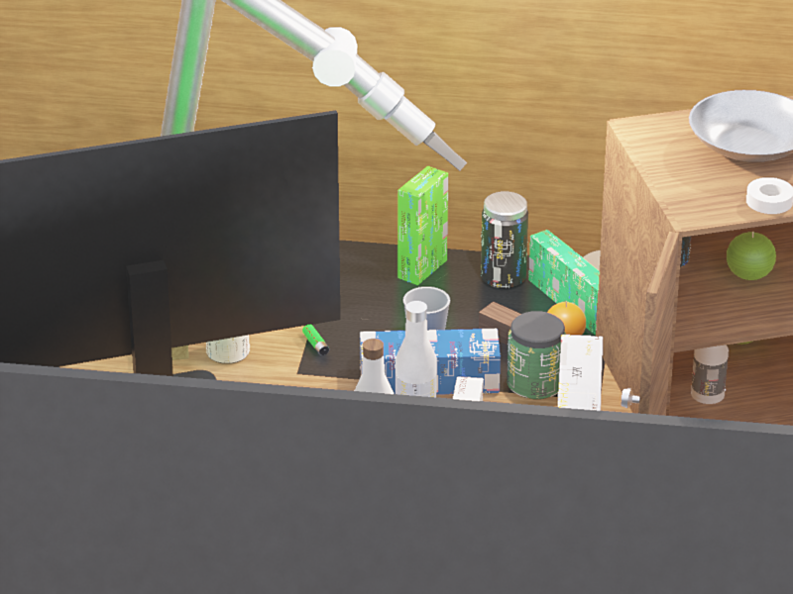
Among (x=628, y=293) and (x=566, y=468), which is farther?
(x=628, y=293)

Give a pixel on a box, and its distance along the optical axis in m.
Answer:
(422, 225), 4.198 m

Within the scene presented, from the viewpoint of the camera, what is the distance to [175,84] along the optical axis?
3.935 m

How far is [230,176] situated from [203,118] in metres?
0.785

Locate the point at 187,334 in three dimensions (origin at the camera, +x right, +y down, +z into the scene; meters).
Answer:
(-0.308, 0.055, 3.893)

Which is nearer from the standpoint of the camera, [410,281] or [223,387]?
[223,387]

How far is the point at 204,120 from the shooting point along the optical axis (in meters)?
4.532

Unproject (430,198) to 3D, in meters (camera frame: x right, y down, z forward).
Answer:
(0.054, -0.157, 4.192)

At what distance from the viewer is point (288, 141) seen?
3.758m

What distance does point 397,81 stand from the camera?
443.9cm

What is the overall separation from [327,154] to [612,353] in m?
0.573

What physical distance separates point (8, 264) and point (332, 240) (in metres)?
0.478

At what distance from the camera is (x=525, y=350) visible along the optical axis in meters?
3.946

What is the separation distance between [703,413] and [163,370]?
809mm

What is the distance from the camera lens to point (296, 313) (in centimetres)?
392.9

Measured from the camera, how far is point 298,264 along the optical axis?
3882 mm

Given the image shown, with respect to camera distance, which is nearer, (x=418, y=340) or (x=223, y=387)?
(x=223, y=387)

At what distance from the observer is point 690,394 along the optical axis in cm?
399.3
